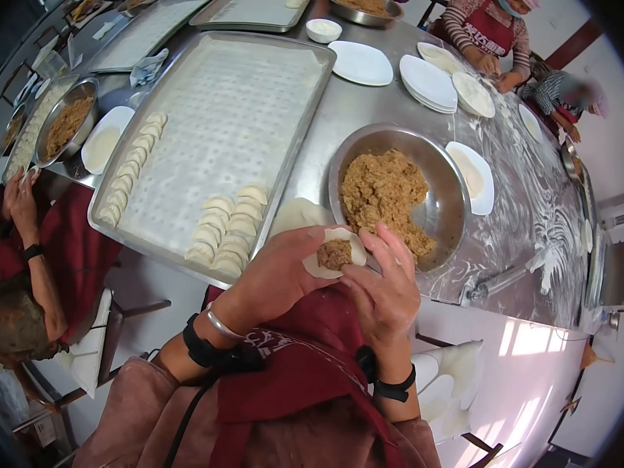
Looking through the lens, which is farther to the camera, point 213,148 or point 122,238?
point 213,148

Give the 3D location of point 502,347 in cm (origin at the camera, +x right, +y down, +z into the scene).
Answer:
(142.7, 82.7, 120.3)

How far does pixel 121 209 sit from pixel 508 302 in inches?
38.51

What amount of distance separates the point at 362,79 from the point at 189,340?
0.633 m

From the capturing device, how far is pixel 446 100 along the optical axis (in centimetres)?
50.0

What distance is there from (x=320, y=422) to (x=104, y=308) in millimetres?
677

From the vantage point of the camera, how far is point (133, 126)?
38.3 cm

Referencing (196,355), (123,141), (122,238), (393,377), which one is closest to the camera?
(196,355)

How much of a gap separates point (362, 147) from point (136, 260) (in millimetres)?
1072

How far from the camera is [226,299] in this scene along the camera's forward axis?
0.752 ft

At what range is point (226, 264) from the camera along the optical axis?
38.3cm

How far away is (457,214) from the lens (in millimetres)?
417

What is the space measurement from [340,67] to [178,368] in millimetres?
679

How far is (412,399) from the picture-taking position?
28.0 centimetres

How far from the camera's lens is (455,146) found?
1.659 ft

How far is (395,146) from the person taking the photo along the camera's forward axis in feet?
1.501

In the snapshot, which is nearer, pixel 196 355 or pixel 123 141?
pixel 196 355

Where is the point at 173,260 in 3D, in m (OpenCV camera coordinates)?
(-0.235, 0.045, 0.355)

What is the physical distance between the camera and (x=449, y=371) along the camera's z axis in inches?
21.53

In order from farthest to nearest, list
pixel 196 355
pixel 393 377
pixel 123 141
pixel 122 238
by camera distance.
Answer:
pixel 123 141, pixel 122 238, pixel 393 377, pixel 196 355

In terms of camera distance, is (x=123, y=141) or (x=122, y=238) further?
(x=123, y=141)

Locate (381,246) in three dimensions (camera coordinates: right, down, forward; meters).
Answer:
(0.072, 0.013, 0.241)

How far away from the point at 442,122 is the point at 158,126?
705 mm
